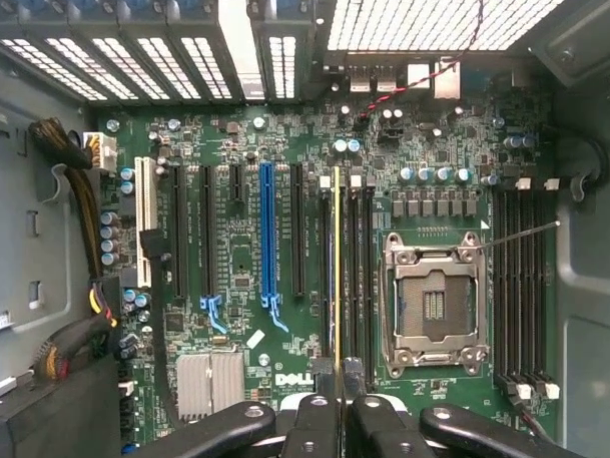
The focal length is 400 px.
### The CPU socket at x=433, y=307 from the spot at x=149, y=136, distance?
~226 mm

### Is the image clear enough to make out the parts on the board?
Yes, the board is well lit and clear enough to make out its main parts.

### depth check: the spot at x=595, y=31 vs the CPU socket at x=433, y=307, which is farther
The CPU socket at x=433, y=307

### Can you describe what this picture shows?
A black gripper reaches over a green computer motherboard mounted inside a grey metal case, with expansion slots, memory slots, a processor socket and cables in view.

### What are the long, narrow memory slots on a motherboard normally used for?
They hold the computer's RAM modules.

